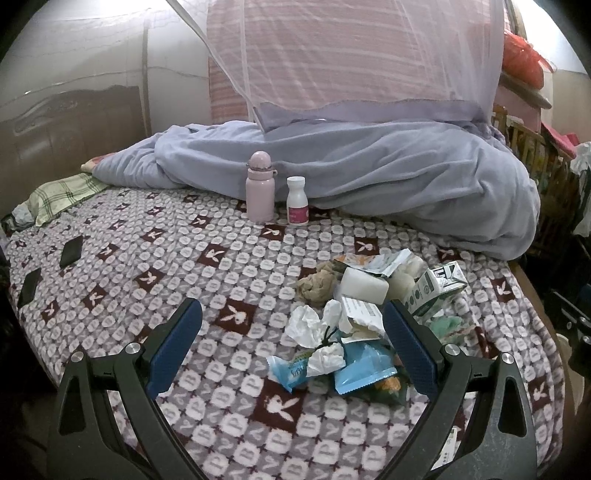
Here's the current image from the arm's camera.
Along the camera's viewing axis, how much farther is pixel [481, 181] than pixel [396, 305]?
(a) 204 mm
(b) 329 mm
(a)
Camera distance of pixel [345, 145]?
(a) 720 mm
(b) 1705 mm
(c) 468 mm
(d) 1108 mm
(c)
Estimate the camera's range to pixel [402, 237].
(a) 103 mm
(b) 456 mm
(c) 217 mm
(b)
How far into the scene is pixel [343, 244], counting from the camera?
(a) 819 mm
(b) 462 mm
(b)
Can you tell how far pixel [278, 247] is from the camera?
(a) 455 mm
(b) 273 mm
(a)
